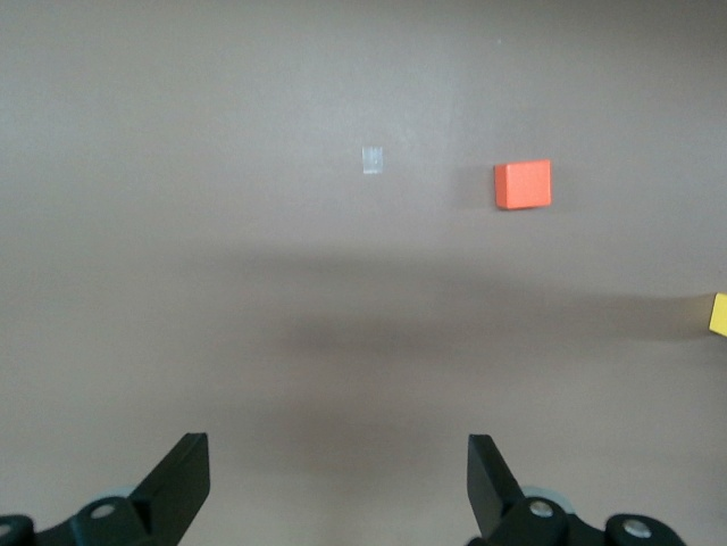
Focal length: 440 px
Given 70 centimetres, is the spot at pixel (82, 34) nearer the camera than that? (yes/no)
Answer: yes
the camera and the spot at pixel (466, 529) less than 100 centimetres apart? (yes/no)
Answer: yes
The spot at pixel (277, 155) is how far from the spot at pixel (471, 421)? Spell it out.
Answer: forty-four centimetres
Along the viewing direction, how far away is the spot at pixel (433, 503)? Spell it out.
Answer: sixty-four centimetres
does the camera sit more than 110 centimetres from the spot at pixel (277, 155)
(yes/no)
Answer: no
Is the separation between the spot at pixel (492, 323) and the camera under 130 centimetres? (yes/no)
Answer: yes
